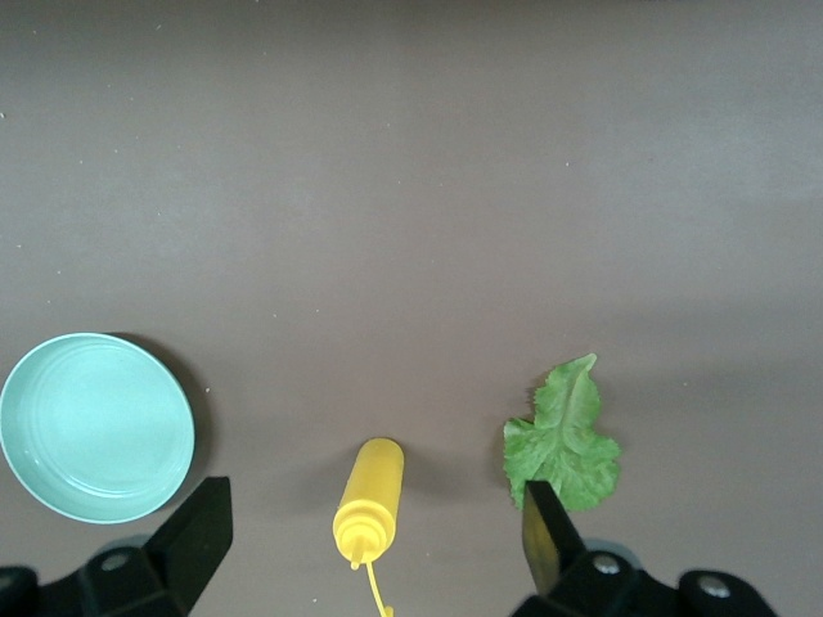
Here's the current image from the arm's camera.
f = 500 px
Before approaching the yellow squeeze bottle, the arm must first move 0.024 m to the left and 0.120 m down.
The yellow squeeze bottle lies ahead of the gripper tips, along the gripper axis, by 0.185 m.
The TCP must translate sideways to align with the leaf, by 0.155 m to the right.
